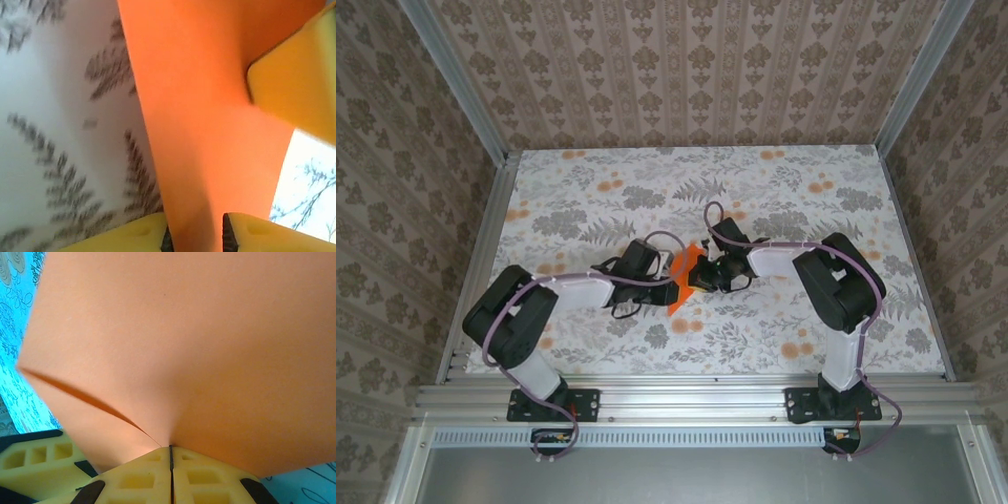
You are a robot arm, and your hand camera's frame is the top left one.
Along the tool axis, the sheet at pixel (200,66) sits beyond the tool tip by 0.027 m.
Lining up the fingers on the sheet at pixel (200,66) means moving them 0.000 m to the left and 0.037 m up.
